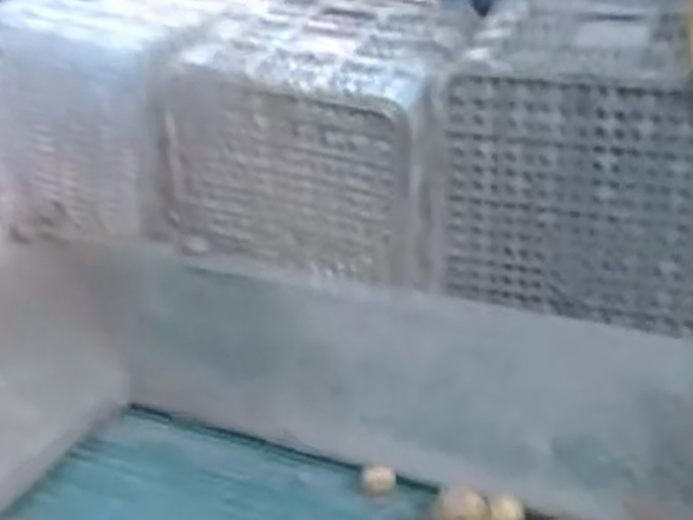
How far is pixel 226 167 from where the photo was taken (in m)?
1.268

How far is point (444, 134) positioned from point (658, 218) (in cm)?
25.3

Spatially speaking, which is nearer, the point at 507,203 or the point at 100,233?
the point at 507,203

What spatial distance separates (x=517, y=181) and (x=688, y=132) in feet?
0.640

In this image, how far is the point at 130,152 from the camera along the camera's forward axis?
1.309 m

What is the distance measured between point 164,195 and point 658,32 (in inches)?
25.85

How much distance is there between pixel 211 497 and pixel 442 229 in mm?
424

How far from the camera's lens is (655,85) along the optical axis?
3.416 ft

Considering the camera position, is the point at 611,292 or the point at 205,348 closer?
the point at 611,292

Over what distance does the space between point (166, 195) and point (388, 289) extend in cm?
33.2

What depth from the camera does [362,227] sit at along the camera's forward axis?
4.031ft

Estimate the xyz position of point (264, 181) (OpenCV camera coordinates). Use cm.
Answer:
(-10.5, -10.1, 125.0)

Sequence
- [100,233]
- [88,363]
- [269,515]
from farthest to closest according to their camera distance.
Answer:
[100,233] → [88,363] → [269,515]

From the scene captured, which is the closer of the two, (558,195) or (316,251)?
(558,195)

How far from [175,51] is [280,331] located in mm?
401

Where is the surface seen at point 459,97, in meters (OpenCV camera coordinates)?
(0.129, -0.185, 1.125)

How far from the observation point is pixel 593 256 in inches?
45.67

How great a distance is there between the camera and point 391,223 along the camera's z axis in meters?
1.218

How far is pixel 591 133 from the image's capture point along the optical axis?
1.089 m

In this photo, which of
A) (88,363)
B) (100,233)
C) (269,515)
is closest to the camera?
(269,515)

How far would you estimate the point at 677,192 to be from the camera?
108.0 cm

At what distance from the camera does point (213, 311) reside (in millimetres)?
1378

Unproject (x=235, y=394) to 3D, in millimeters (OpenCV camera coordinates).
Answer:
(-158, 193, 1400)
